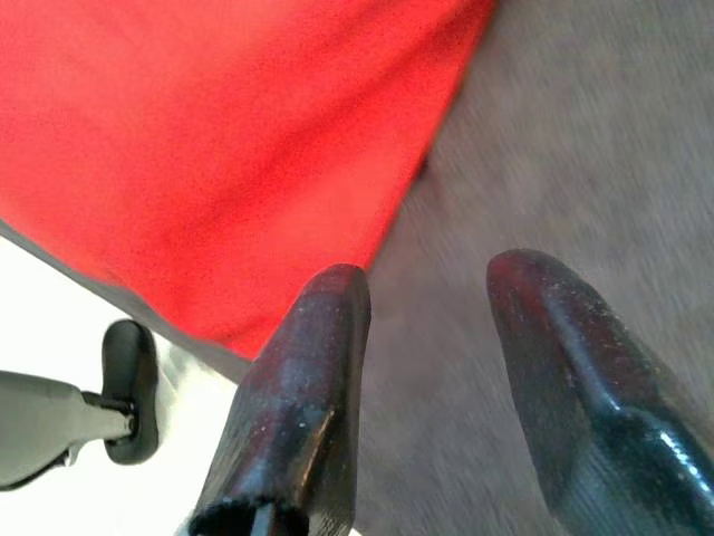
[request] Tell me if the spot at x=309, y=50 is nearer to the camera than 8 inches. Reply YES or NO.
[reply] YES
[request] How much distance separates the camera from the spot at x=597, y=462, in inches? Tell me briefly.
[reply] The camera is 2.2 inches from the spot at x=597, y=462.
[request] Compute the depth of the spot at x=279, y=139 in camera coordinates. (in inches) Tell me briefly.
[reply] It's roughly 6.7 inches from the lens.
